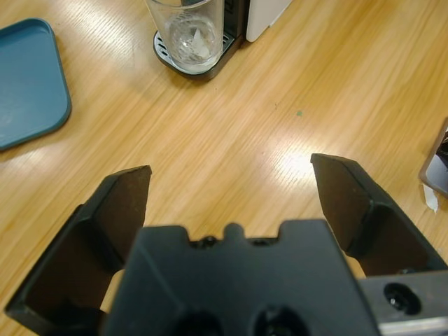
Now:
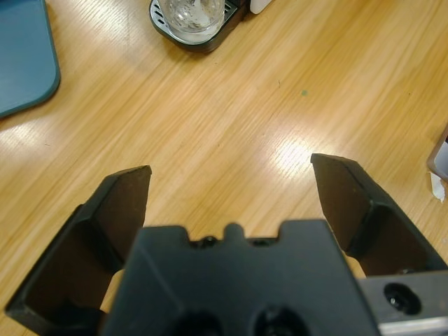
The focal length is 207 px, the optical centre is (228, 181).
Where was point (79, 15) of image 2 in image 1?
[87, 47]
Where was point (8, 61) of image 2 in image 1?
[20, 90]
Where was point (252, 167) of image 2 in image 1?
[253, 184]
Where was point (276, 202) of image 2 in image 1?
[277, 217]
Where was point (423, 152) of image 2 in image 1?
[415, 164]
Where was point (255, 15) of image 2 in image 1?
[251, 42]
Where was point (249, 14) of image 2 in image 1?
[245, 42]
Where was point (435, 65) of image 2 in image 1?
[424, 81]
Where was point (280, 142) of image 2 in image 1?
[278, 160]
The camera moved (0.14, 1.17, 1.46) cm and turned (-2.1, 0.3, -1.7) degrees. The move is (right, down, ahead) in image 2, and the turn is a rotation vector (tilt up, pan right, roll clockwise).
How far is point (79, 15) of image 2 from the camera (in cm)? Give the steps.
Match in image 1: (87, 47)
Lens distortion: too large to triangulate
Depth by eye ≈ 25.1 cm
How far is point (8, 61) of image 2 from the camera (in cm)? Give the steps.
Match in image 1: (20, 90)
Lens distortion: too large to triangulate
Depth by eye ≈ 23.9 cm
